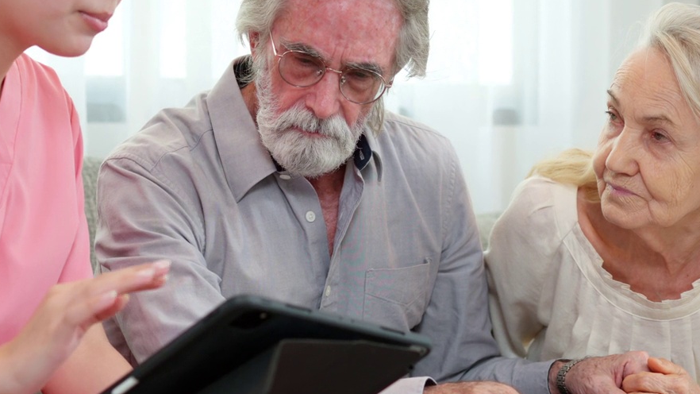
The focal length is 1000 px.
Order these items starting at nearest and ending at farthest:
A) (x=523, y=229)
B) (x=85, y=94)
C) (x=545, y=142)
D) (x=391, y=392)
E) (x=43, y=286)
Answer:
(x=43, y=286) < (x=391, y=392) < (x=523, y=229) < (x=85, y=94) < (x=545, y=142)

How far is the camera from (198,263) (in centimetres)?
150

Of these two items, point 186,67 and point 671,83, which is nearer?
point 671,83

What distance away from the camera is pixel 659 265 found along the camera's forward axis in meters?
1.83

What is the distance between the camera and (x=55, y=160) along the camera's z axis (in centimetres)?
125

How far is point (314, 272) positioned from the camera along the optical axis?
167cm

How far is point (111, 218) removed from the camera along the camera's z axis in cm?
154

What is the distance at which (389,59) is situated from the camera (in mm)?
1641

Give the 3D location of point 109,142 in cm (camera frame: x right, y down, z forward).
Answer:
(-61, -14, 252)

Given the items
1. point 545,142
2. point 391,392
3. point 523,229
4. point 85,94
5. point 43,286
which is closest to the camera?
point 43,286

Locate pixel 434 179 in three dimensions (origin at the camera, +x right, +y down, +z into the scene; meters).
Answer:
(0.15, -0.03, 1.82)

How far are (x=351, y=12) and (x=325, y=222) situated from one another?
36cm

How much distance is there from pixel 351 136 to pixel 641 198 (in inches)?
20.0

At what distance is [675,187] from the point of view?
5.56 feet

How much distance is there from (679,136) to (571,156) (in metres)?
0.31

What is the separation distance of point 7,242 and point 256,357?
15.1 inches

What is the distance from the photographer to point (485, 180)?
2996 millimetres

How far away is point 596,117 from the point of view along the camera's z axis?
3104 millimetres

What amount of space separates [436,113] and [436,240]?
1.16m

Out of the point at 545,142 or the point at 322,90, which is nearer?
the point at 322,90

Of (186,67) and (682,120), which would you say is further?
(186,67)

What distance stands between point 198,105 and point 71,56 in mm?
583

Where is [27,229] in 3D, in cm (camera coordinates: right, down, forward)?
(-38, 4, 118)
